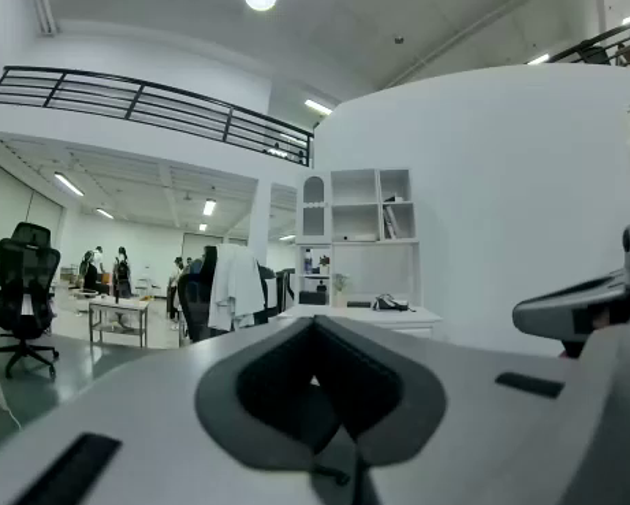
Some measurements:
Do you think pixel (384,256) or pixel (459,179) is closer to the camera?
pixel (459,179)
Do you think pixel (223,51) or pixel (483,255) is closer to the camera?
pixel (483,255)
Do you think pixel (439,185) or pixel (185,190) is closer to the camera?
pixel (439,185)
Pixel (384,256) from pixel (459,179), distance?
roughly 1.03 m
the camera and pixel (476,140) more than 0.84 m apart?
yes
